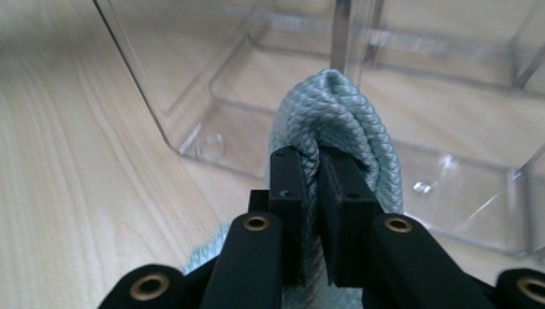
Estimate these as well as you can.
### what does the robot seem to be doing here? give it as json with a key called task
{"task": "holding a folded cloth near a clear container"}

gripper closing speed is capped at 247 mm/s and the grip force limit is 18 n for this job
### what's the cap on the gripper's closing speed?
the closing speed is capped at 247 mm/s.

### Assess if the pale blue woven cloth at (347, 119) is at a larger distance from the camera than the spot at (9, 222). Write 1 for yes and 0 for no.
0

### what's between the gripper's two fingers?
a folded, woven cloth

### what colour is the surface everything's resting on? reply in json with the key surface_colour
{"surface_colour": "light tan"}

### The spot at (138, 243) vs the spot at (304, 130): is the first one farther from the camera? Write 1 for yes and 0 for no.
1

